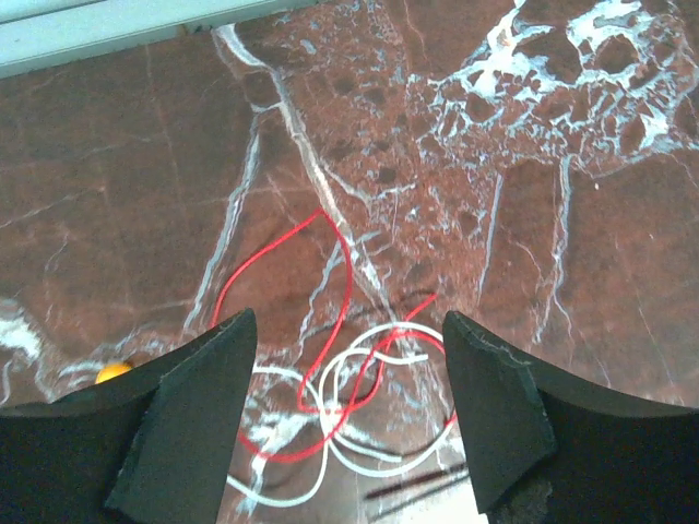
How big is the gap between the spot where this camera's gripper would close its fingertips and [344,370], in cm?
9.4

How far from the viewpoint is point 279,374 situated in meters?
0.233

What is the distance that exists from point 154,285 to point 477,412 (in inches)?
7.19

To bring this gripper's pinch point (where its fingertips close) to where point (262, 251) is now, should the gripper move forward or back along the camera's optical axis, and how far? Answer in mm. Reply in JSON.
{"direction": "forward", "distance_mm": 79}

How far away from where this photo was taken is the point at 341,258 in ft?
0.760

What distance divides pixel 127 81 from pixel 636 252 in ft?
0.963

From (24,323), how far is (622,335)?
0.329 m

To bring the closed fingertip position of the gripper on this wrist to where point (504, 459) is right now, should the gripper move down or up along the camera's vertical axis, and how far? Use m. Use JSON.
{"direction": "down", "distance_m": 0.023}

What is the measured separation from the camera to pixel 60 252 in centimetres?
22.2

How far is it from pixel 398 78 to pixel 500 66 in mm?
57

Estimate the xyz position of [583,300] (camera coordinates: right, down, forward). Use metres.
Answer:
(0.132, 0.021, 0.241)

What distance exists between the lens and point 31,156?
0.718ft

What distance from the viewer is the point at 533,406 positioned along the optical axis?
0.246ft

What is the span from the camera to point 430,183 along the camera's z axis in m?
0.233

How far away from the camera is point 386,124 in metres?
0.229

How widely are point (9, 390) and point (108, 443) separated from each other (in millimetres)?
226

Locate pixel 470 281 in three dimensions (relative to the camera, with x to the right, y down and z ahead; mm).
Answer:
(66, 10, 237)

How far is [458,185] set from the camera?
0.766 feet

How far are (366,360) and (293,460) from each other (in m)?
0.069

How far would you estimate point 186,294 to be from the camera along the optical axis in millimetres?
227

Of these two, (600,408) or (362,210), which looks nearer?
(600,408)

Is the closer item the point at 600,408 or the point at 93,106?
the point at 600,408

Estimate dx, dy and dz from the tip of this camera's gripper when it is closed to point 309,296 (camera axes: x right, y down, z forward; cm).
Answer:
(-1.6, 0.0, 8.2)

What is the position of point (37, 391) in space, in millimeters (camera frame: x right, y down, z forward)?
(-167, 68, 225)

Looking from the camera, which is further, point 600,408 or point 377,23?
point 377,23
